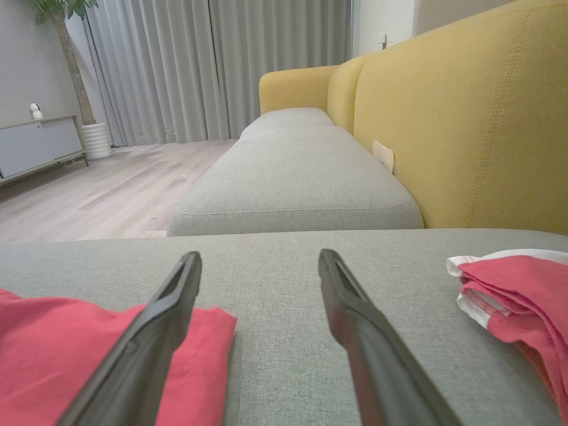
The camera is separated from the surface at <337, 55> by 11.1 ft.
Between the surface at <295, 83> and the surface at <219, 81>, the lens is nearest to the surface at <295, 83>.
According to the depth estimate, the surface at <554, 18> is 1.4 ft from the camera.
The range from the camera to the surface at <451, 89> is 1.9 ft.
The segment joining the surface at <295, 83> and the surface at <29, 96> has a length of 7.9 ft.
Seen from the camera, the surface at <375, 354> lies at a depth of 0.2 ft.
